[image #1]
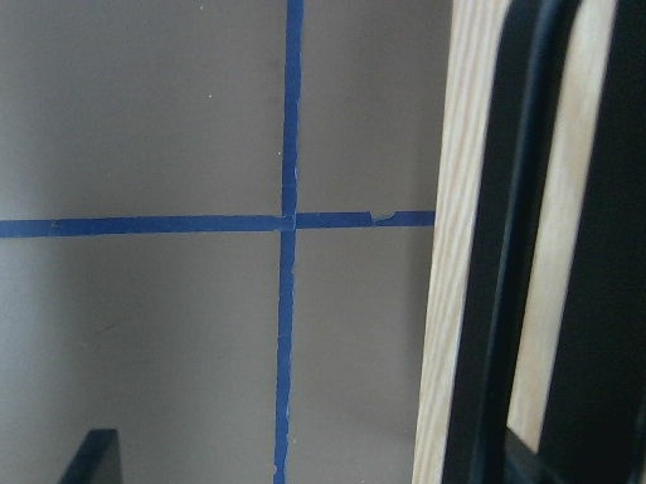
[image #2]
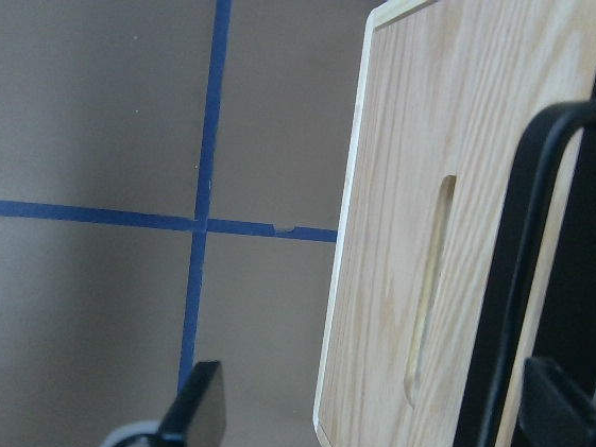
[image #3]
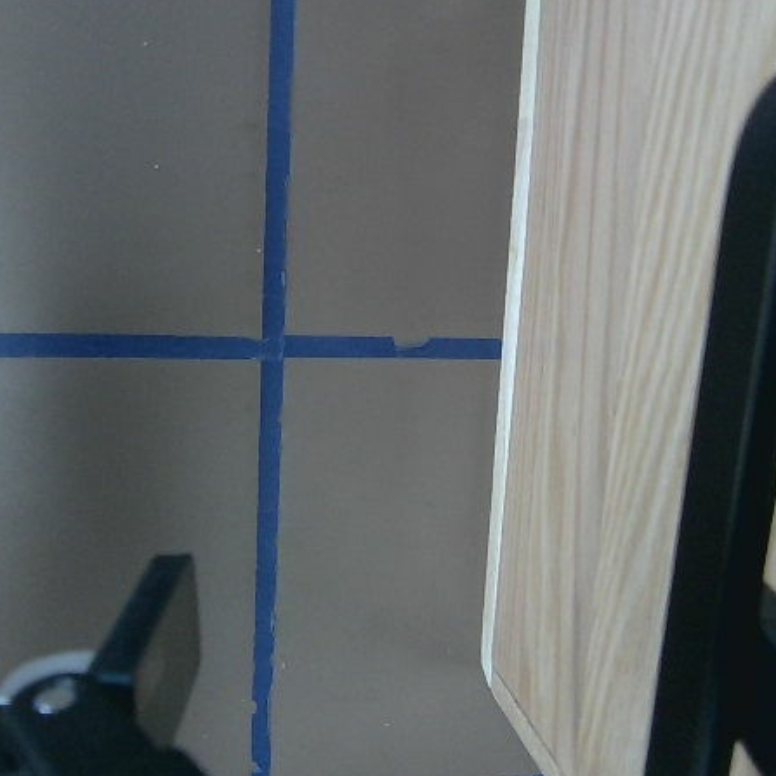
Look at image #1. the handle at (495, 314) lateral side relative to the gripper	right
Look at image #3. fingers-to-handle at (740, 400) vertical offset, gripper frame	up 0.046 m
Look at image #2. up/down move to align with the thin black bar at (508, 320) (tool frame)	up 0.022 m
